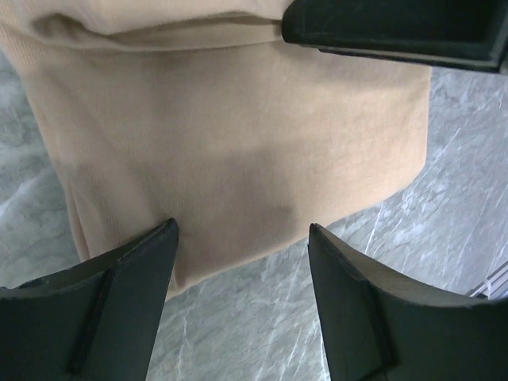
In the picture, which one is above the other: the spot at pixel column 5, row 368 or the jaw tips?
the jaw tips
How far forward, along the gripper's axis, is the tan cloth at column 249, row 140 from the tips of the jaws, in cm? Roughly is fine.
about 4 centimeters
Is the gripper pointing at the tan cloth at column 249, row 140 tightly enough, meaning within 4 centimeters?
yes
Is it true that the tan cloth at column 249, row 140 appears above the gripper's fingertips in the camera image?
yes
